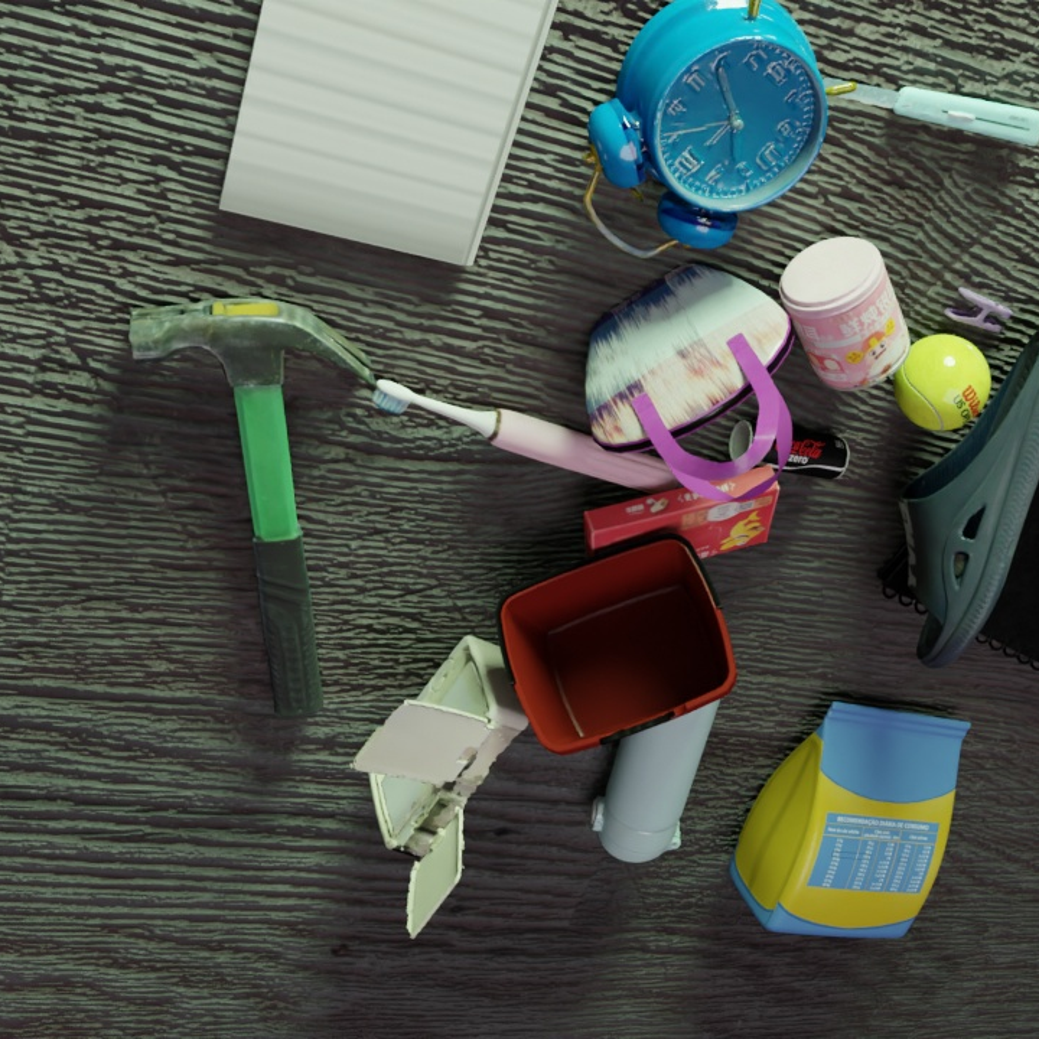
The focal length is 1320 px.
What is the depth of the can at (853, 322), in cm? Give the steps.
Edges: (816, 242), (876, 383)
Actual size ~ 9.8 cm
Apparent size = sqrt((876 - 816)**2 + (383 - 242)**2) = 153 px
Depth = focal length * actual size / apparent size = 1320 * 9.8 / 153 = 84.5 cm
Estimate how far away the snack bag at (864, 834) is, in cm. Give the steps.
Edges: (864, 705), (822, 935)
Actual size ~ 20.5 cm
Apparent size = sqrt((864 - 822)**2 + (935 - 705)**2) = 234 px
Depth = focal length * actual size / apparent size = 1320 * 20.5 / 234 = 115.6 cm
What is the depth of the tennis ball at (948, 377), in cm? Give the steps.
Edges: (942, 333), (942, 432)
Actual size ~ 6.8 cm
Apparent size = 432 - 333 = 99 px
Depth = focal length * actual size / apparent size = 1320 * 6.8 / 99 = 90.7 cm
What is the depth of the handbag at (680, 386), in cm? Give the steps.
Edges: (703, 263), (703, 497)
Actual size ~ 13.9 cm
Apparent size = 497 - 263 = 234 px
Depth = focal length * actual size / apparent size = 1320 * 13.9 / 234 = 78.4 cm
